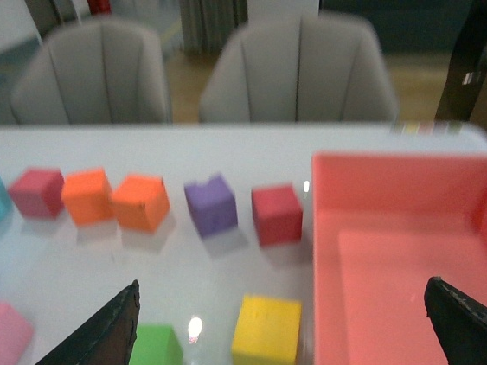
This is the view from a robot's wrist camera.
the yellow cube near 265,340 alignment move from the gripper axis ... Right 2 centimeters, down 20 centimeters.
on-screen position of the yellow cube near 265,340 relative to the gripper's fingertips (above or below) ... Below.
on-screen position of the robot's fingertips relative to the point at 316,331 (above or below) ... Above.
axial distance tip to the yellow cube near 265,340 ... 15 centimeters.
